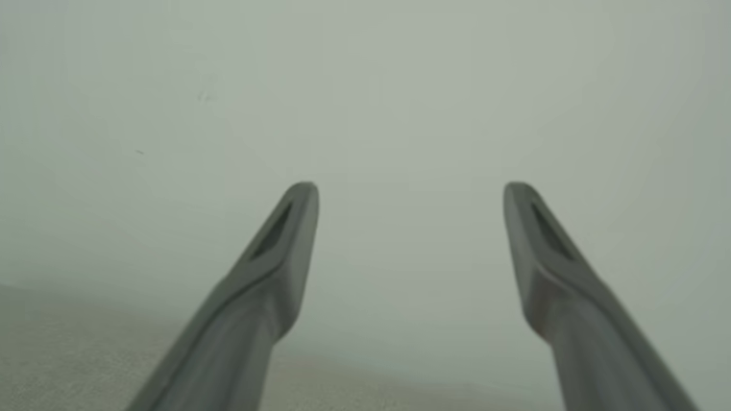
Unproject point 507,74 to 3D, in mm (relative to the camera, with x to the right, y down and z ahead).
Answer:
(165, -154, 528)

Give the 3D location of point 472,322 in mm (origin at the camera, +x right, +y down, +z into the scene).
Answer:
(138, 150, 613)

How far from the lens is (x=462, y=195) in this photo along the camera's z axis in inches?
22.82

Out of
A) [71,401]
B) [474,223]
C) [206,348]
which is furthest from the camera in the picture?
[474,223]

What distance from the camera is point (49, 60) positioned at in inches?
28.79

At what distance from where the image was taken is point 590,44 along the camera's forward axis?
492mm

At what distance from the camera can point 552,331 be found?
0.082 metres

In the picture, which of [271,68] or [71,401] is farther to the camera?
[271,68]

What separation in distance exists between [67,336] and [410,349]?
15.76 inches

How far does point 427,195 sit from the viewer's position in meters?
0.594

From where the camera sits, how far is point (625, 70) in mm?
487

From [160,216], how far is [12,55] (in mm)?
352

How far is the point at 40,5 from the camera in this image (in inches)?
28.07

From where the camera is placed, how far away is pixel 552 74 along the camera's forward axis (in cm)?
51.2

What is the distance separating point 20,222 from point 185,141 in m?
0.370

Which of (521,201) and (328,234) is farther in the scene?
(328,234)

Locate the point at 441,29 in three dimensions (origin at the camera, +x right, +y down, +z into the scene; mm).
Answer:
(89, -210, 540)

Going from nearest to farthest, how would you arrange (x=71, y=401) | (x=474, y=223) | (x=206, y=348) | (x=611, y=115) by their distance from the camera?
1. (x=206, y=348)
2. (x=71, y=401)
3. (x=611, y=115)
4. (x=474, y=223)

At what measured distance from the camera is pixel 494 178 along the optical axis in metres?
0.561

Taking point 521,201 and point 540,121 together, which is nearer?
point 521,201

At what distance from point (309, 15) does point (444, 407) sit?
47.6 centimetres

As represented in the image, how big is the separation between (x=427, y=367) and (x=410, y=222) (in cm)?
20.1

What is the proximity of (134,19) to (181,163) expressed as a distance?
0.212 meters
